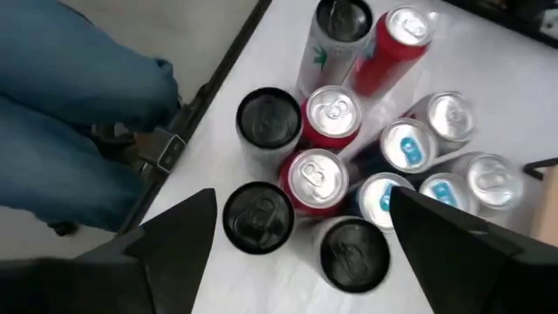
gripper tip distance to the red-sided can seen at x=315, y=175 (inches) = 5.8
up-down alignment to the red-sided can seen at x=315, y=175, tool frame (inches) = down by 2.0
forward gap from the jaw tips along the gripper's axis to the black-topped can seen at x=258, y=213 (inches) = 3.6
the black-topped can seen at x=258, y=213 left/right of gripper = left
